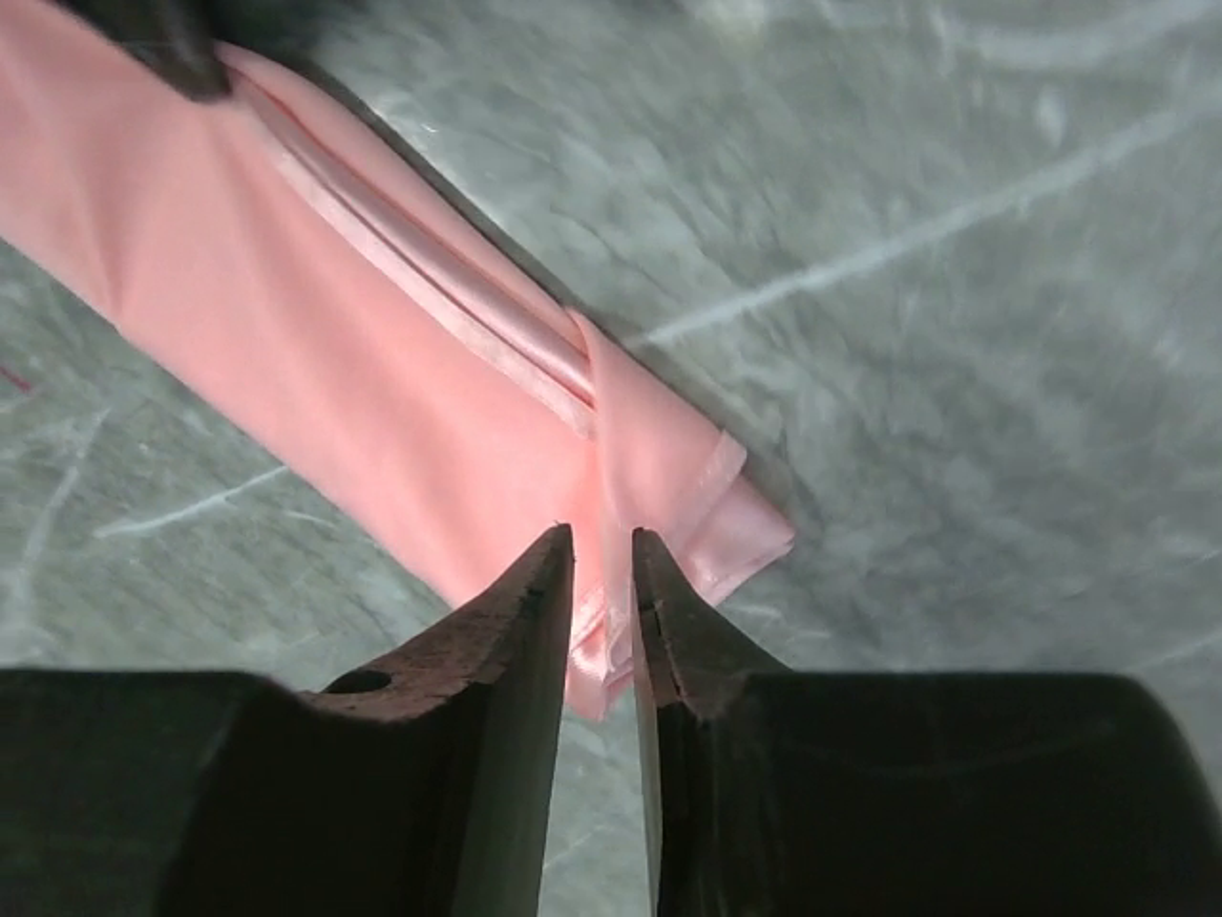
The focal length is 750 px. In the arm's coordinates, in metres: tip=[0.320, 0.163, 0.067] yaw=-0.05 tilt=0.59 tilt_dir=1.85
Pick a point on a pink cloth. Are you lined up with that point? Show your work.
Pink cloth: pixel (249, 234)
Going straight down, the gripper lands at: (637, 483)
Error right in the image ≈ -0.103 m
Error up in the image ≈ 0.059 m
Image right, in the arm's axes = (cos(yaw), sin(yaw)) = (cos(-0.05), sin(-0.05)) = (0.999, -0.050)
Image up, in the arm's axes = (-sin(yaw), cos(yaw)) = (0.050, 0.999)
Move = error right * image right + error up * image up = -0.103 * (0.999, -0.050) + 0.059 * (0.050, 0.999) = (-0.100, 0.064) m
Target = tip + move = (0.320, 0.163) + (-0.100, 0.064) = (0.220, 0.227) m
Distance to move = sqrt((-0.100)^2 + 0.064^2) = 0.119 m
Lined up (within 0.02 m)? 0.119 >= 0.02, so no
